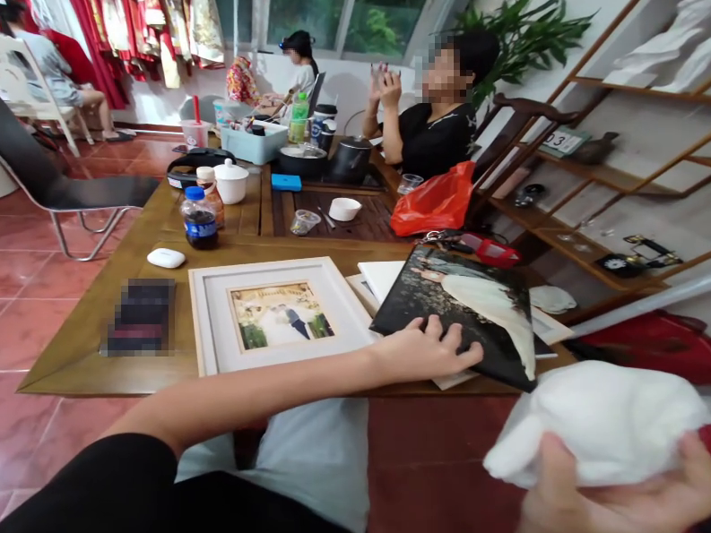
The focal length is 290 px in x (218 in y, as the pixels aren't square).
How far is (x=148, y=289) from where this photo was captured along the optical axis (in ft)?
1.359

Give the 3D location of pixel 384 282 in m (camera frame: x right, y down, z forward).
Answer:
(0.046, 0.039, 0.539)

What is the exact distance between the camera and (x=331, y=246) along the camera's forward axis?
63.8 cm

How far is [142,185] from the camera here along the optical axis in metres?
1.436

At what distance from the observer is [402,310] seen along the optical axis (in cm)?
43.9

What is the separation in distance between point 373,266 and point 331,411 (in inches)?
13.60

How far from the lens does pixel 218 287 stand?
42.8 cm

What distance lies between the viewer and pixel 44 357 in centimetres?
27.3

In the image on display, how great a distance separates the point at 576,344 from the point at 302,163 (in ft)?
5.543

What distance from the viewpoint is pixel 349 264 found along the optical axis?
0.573 m

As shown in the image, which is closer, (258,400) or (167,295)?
(258,400)

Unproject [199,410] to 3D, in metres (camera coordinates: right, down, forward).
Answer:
(-0.130, 0.163, 0.212)

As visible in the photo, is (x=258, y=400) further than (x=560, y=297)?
No

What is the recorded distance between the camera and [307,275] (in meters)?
0.502

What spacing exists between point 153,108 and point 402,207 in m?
3.724

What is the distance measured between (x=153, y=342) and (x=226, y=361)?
0.124 metres

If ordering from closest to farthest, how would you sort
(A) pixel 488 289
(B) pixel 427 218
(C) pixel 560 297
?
(A) pixel 488 289, (B) pixel 427 218, (C) pixel 560 297

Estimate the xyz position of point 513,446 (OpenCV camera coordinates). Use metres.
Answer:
(0.120, 0.189, 0.259)

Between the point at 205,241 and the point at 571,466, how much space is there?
0.581 meters

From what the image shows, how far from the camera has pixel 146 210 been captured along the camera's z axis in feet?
1.919

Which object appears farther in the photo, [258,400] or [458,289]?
[458,289]

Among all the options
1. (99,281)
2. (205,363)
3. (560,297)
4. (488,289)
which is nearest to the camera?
(205,363)

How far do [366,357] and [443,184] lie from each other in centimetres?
66.1
